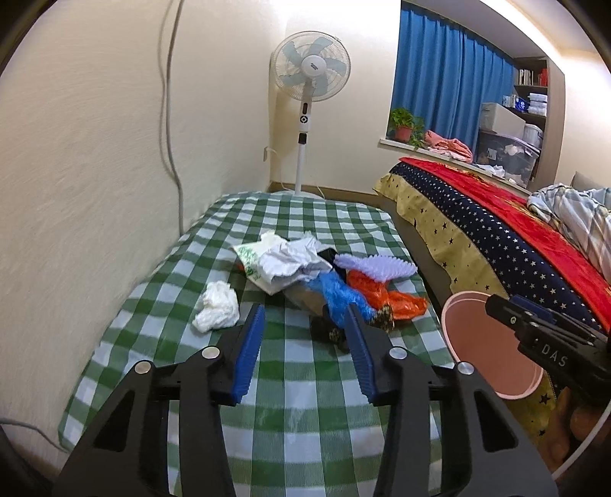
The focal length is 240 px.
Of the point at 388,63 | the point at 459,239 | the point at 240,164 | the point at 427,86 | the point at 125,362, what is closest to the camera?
the point at 125,362

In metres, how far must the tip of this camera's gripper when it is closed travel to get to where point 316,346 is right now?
0.150

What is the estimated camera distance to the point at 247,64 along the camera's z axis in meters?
0.626

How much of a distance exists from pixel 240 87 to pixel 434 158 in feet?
4.909

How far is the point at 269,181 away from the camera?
159.4 centimetres

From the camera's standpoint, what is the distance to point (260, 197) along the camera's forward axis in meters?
0.631

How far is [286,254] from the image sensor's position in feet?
0.956

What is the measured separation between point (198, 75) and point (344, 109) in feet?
4.135

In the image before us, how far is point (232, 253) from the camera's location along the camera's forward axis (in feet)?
1.289

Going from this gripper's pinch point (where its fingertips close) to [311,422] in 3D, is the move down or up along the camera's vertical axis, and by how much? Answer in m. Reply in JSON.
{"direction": "down", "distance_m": 0.125}

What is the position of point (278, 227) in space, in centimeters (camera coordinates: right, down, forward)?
(-6.0, -4.9, 51.7)

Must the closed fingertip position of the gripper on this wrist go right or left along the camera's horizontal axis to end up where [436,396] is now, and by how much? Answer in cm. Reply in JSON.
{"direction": "right", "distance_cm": 4.6}

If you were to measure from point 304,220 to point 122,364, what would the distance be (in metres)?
0.473

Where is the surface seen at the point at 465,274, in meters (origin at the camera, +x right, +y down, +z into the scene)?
(0.416, 0.065, 0.510)

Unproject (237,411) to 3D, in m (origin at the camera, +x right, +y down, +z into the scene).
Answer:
(-0.063, 0.150, 0.174)

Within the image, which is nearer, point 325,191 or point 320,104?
point 320,104

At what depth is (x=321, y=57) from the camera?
3.050 ft

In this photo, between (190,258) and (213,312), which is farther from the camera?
(190,258)

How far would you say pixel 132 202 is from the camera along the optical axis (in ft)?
0.892

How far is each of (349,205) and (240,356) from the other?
0.594 meters

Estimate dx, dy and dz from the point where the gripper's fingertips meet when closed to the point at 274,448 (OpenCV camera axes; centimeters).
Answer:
(-2.6, 13.7, 1.8)

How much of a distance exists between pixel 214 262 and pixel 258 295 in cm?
10.0

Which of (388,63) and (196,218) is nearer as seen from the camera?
(196,218)

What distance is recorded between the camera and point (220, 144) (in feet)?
1.940

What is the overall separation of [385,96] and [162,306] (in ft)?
5.592

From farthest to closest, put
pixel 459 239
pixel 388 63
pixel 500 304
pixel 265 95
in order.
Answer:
1. pixel 388 63
2. pixel 265 95
3. pixel 459 239
4. pixel 500 304

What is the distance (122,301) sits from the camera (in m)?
0.259
